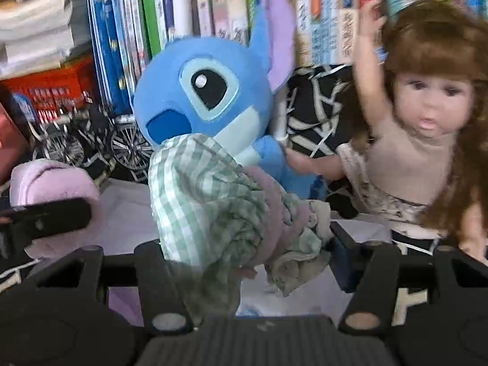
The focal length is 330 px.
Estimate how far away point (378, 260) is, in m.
0.090
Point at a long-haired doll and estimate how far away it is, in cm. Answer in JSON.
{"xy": [432, 165], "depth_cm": 27.4}
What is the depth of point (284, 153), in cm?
33.3
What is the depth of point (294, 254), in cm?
12.9
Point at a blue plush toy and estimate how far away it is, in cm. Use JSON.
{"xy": [215, 87], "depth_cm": 27.3}
